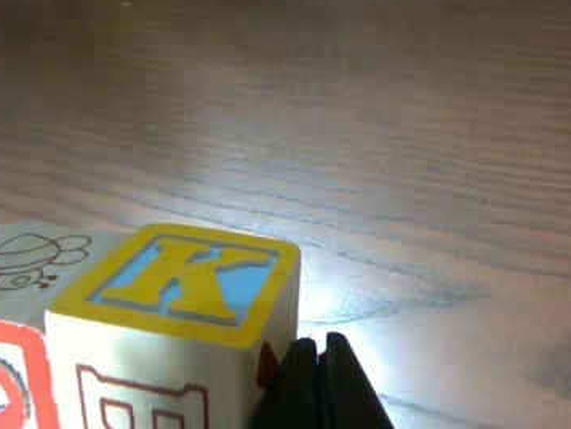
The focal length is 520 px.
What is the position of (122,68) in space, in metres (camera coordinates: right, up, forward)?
(-0.079, 0.071, 0.251)

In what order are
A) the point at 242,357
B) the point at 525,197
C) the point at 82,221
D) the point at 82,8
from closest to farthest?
1. the point at 242,357
2. the point at 525,197
3. the point at 82,8
4. the point at 82,221

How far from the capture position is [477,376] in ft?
0.805

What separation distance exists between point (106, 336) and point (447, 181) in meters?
0.184

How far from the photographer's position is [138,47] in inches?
9.74

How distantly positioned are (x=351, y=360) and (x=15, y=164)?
0.246 meters

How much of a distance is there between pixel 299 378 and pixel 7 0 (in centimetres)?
26.1

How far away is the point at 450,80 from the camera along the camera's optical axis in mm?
223

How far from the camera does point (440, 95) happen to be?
22.5 centimetres

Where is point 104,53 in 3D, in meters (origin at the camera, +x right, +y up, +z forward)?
(-0.087, 0.078, 0.251)

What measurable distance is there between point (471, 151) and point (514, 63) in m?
0.042

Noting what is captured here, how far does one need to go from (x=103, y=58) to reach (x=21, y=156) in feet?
0.221

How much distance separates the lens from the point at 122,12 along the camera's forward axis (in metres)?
0.246

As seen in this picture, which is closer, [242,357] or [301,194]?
[242,357]

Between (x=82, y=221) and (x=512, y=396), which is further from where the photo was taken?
(x=82, y=221)

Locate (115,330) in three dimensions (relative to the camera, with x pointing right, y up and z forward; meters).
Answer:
(-0.025, -0.017, 0.079)

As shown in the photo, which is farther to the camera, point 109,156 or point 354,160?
point 109,156

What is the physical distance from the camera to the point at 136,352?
0.079m

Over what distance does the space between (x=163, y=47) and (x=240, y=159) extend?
0.211ft

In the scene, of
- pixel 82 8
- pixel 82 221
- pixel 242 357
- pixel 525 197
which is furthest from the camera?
pixel 82 221

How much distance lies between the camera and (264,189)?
0.814ft

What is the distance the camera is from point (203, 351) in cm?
7.5

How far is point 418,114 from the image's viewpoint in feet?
0.750
